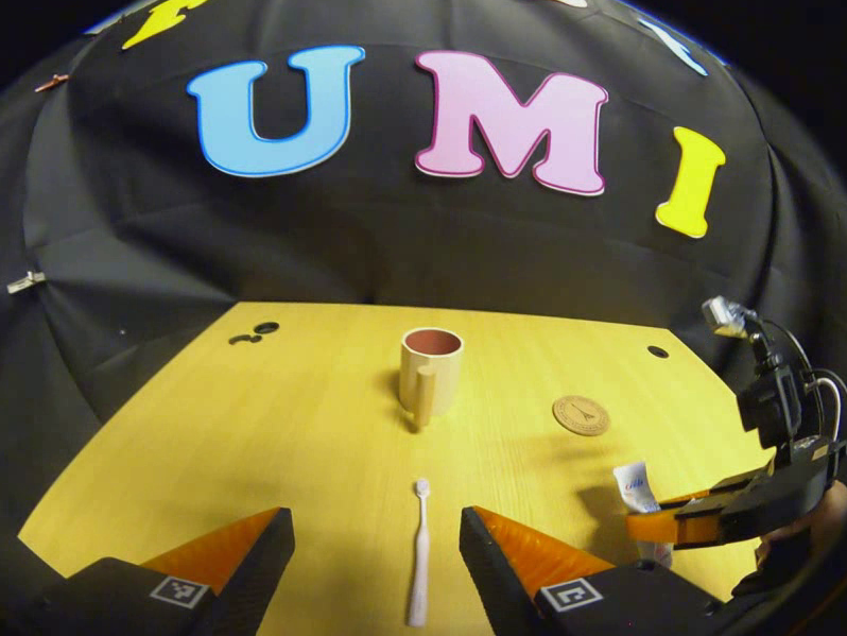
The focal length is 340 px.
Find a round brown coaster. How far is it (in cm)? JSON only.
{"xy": [581, 414], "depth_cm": 41.0}
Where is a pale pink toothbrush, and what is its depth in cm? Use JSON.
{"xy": [421, 557], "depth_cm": 24.7}
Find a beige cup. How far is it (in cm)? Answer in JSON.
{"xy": [431, 376], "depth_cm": 35.5}
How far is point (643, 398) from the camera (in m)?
0.437
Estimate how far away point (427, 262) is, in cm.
64.6
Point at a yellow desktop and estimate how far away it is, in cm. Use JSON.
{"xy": [297, 430], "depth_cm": 40.0}
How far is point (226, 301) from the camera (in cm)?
76.1
